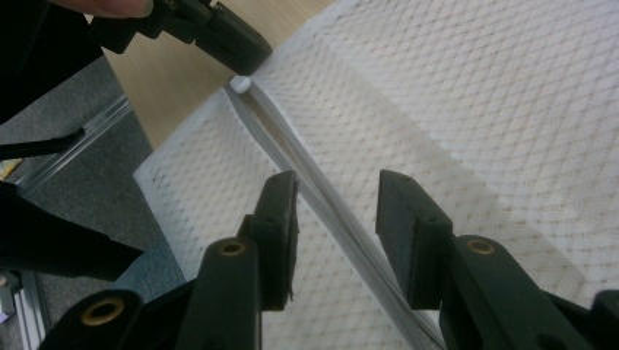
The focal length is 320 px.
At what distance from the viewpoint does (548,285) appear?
128mm

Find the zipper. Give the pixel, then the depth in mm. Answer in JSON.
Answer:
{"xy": [321, 194], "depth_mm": 169}

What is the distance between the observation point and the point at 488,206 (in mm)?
144

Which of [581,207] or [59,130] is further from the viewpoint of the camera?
[59,130]

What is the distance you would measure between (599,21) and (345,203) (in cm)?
15.2

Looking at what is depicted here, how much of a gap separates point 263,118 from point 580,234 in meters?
0.16

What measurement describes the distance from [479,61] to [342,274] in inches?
5.17

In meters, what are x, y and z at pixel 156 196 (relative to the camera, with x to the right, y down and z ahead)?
(-0.094, 0.013, 0.196)

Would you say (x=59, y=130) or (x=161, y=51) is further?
(x=59, y=130)

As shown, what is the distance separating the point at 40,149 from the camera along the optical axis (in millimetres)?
1039

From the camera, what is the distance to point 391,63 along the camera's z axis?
0.597ft

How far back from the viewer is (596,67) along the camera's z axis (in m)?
0.15

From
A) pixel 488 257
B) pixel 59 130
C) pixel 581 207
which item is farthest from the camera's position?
pixel 59 130

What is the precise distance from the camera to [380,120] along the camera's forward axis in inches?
6.81

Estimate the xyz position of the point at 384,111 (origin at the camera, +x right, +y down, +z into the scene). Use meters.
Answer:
(0.041, -0.035, 0.174)

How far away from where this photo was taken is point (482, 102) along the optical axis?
6.28 inches

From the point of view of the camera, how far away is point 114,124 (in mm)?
1078
